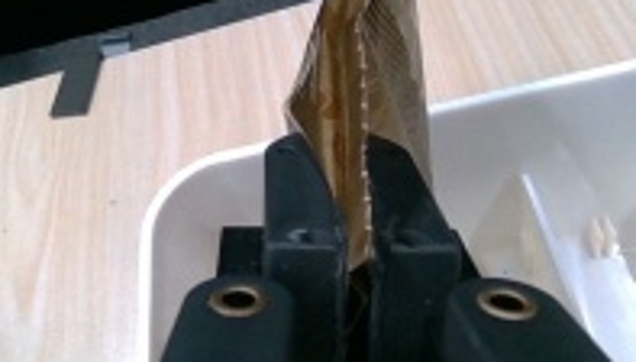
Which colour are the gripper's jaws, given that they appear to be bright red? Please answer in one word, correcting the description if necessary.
Black
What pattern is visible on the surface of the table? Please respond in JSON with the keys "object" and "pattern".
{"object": "table surface", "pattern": "wood grain"}
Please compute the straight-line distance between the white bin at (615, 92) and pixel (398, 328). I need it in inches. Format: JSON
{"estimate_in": 6.1}
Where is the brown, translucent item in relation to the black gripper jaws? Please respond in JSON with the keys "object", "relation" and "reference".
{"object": "brown translucent item", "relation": "between", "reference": "black gripper jaws"}
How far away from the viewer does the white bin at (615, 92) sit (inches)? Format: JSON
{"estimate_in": 8.2}
